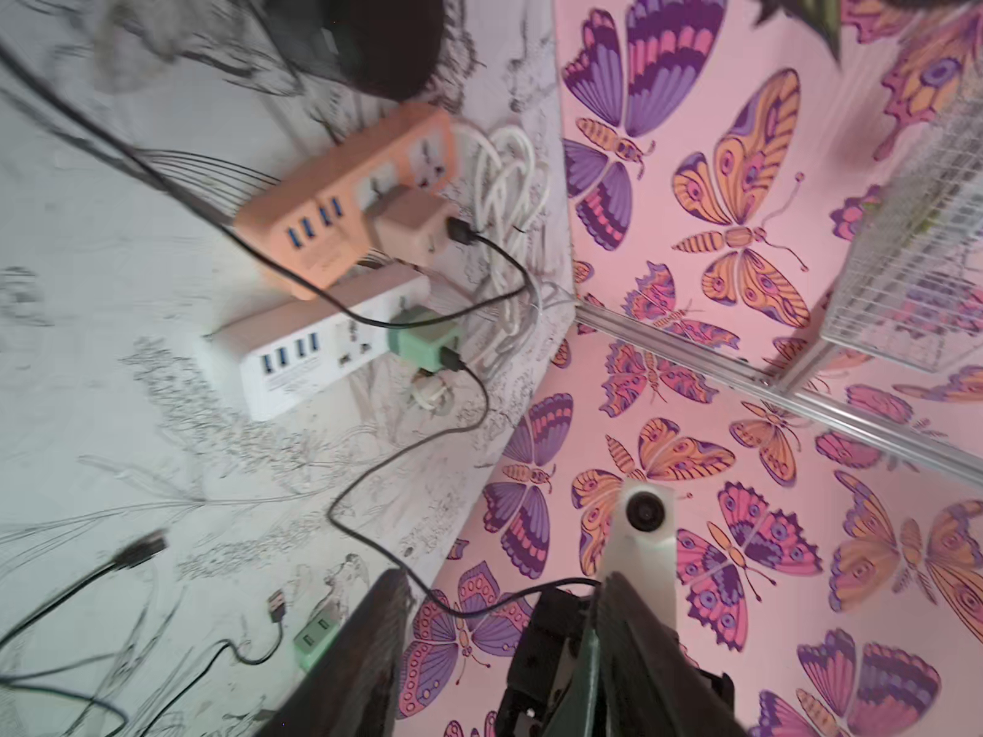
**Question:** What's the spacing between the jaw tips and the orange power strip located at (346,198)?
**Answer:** approx. 22.6 centimetres

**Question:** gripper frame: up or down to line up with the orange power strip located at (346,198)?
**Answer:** up

